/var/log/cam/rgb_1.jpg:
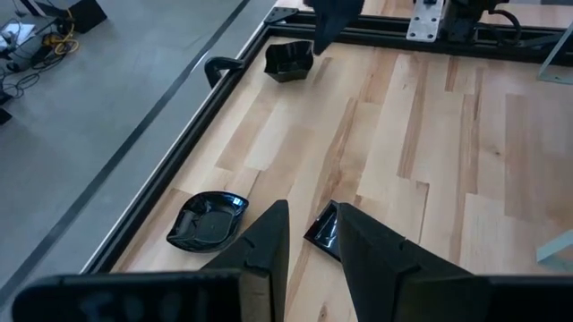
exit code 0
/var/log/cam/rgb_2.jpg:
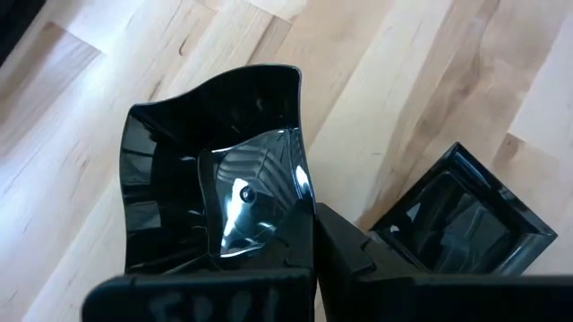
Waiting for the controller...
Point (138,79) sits 17 cm from the camera.
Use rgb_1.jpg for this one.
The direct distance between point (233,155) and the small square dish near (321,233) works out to 19 cm.
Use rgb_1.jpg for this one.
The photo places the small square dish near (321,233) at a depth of 36 cm.
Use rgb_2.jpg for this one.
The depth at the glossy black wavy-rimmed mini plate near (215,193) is 14 cm.
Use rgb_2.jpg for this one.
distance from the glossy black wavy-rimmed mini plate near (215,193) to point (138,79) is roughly 9 cm
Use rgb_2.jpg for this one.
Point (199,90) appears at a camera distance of 12 cm.
